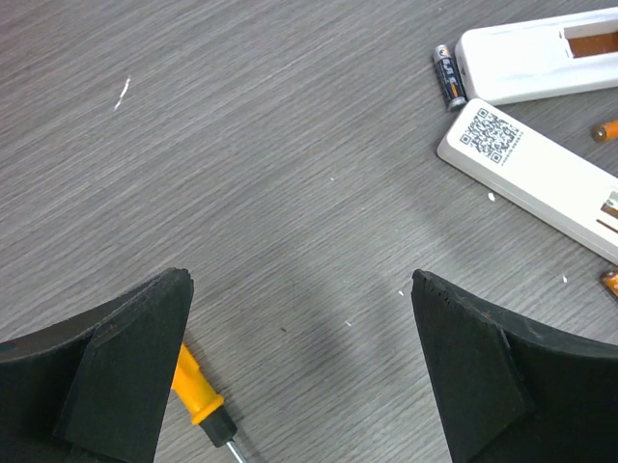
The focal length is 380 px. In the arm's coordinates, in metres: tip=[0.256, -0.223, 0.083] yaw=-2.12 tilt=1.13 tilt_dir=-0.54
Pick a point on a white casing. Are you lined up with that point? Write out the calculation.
White casing: at (519, 62)
Going straight down, the gripper lands at: (305, 295)
Error right in the image ≈ 0.127 m
Error up in the image ≈ 0.133 m
Image right, in the arm's axes = (cos(yaw), sin(yaw)) = (cos(-2.12), sin(-2.12)) = (-0.522, -0.853)
Image up, in the arm's axes = (-sin(yaw), cos(yaw)) = (0.853, -0.522)
Move = error right * image right + error up * image up = 0.127 * (-0.522, -0.853) + 0.133 * (0.853, -0.522) = (0.047, -0.178) m
Goal = tip + move = (0.256, -0.223) + (0.047, -0.178) = (0.303, -0.401) m
Length of the move = sqrt(0.047^2 + (-0.178)^2) = 0.184 m
Lined up (within 0.02 m)? 0.184 >= 0.02, so no
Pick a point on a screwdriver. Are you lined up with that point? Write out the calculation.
Screwdriver: at (198, 395)
Going straight down, the gripper lands at: (305, 295)
Error right in the image ≈ -0.055 m
Error up in the image ≈ -0.052 m
Image right, in the arm's axes = (cos(yaw), sin(yaw)) = (cos(-2.12), sin(-2.12)) = (-0.522, -0.853)
Image up, in the arm's axes = (-sin(yaw), cos(yaw)) = (0.853, -0.522)
Move = error right * image right + error up * image up = -0.055 * (-0.522, -0.853) + (-0.052) * (0.853, -0.522) = (-0.016, 0.074) m
Goal = tip + move = (0.256, -0.223) + (-0.016, 0.074) = (0.240, -0.149) m
Length of the move = sqrt((-0.016)^2 + 0.074^2) = 0.076 m
Lined up (within 0.02 m)? 0.076 >= 0.02, so no
